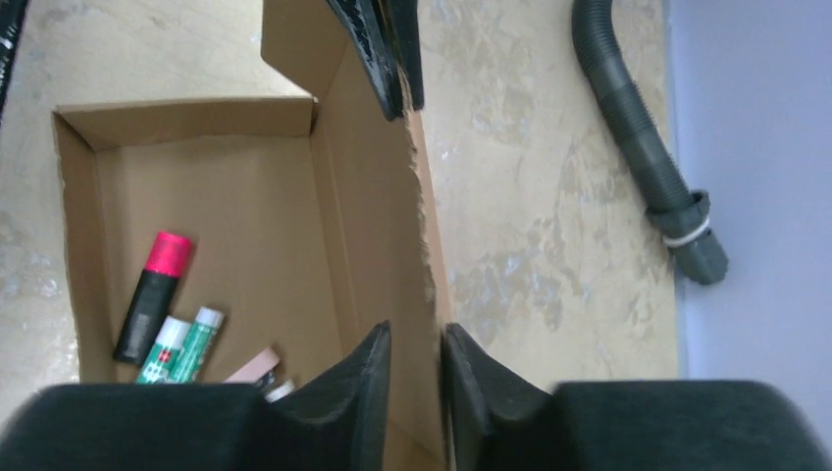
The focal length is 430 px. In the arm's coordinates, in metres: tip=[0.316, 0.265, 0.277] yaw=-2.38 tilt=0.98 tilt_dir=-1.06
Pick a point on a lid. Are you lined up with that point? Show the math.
Lid: pixel (172, 336)
Going straight down, the gripper lands at: (418, 316)
Gap right in the picture ≈ -0.118 m
Gap up in the picture ≈ -0.027 m
Picture right, in the arm's axes = (cos(yaw), sin(yaw)) = (cos(-2.38), sin(-2.38)) = (-0.724, -0.690)
Picture up, in the arm's axes = (-sin(yaw), cos(yaw)) = (0.690, -0.724)
Move = gap right · picture right + gap up · picture up = -0.118 · (-0.724, -0.690) + (-0.027) · (0.690, -0.724) = (0.067, 0.101) m
Goal = tip + move = (0.316, 0.265) + (0.067, 0.101) = (0.383, 0.366) m
Length of the move = √(0.067² + 0.101²) = 0.121 m
Lined up (within 0.02 m)? 0.121 ≥ 0.02, so no
